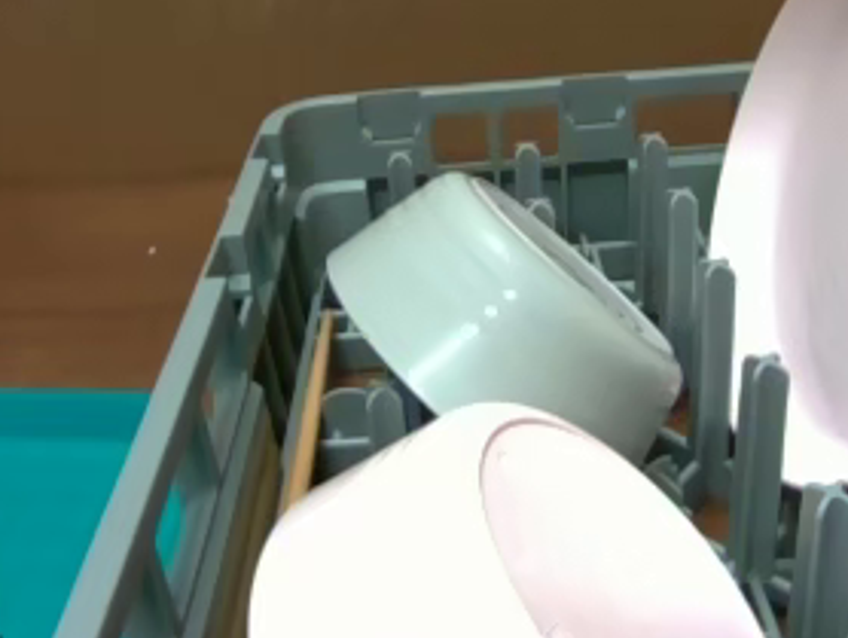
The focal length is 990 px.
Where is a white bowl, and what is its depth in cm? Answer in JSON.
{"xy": [498, 605], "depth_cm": 16.0}
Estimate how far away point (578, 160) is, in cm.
45.8
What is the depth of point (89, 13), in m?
0.597
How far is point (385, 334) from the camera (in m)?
0.267
